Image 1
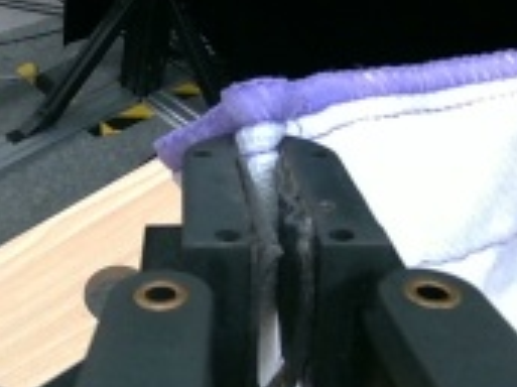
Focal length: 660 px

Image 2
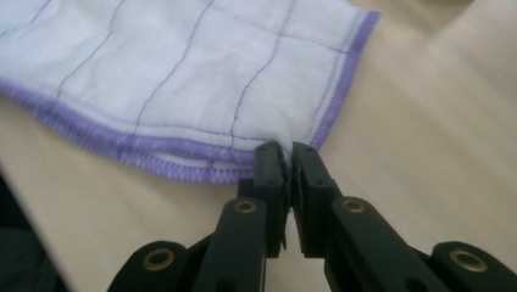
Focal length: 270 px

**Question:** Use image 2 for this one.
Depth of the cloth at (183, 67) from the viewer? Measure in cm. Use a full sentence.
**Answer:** The estimated depth of the cloth at (183, 67) from the camera is 15 centimeters.

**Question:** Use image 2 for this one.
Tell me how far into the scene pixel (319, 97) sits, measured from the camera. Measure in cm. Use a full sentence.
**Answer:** The camera sees pixel (319, 97) at a depth of 15 centimeters.

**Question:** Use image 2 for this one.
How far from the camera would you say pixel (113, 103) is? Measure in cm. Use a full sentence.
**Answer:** Seen from the camera, pixel (113, 103) lies at a depth of 14 centimeters.

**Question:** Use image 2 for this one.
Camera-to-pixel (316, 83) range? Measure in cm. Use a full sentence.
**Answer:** The depth of pixel (316, 83) is 15 centimeters.

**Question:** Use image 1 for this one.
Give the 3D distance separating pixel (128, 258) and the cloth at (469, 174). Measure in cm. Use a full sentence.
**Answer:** Between pixel (128, 258) and the cloth at (469, 174), the distance is 37 centimeters.

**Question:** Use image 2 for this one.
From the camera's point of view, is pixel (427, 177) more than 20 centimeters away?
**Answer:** No

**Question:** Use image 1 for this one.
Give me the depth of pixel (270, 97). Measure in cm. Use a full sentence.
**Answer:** Pixel (270, 97) lies at roughly 11 centimeters from the camera.

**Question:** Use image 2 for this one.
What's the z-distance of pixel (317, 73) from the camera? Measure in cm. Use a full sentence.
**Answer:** Pixel (317, 73) lies at roughly 15 centimeters from the camera.

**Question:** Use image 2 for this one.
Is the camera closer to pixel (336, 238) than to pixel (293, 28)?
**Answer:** Yes

